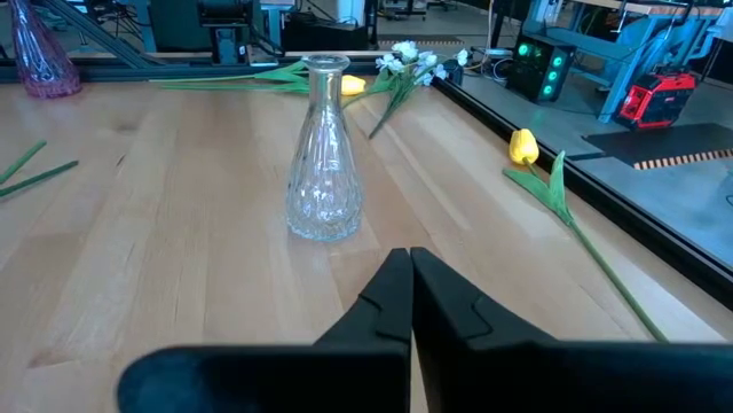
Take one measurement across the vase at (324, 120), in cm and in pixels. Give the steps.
Physical span ~ 15.0 cm
Edges: (324, 55), (324, 240)
Apparent span = 240 - 55 = 185 px
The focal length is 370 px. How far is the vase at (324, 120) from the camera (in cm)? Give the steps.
Distance from the camera = focal length * physical span / apparent span = 370 * 15.0 / 185 = 30.0 cm
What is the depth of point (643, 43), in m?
2.719
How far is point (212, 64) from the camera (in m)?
0.653
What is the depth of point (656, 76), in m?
2.762
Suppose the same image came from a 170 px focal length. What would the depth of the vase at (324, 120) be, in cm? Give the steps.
Distance from the camera = focal length * physical span / apparent span = 170 * 15.0 / 185 = 13.8 cm
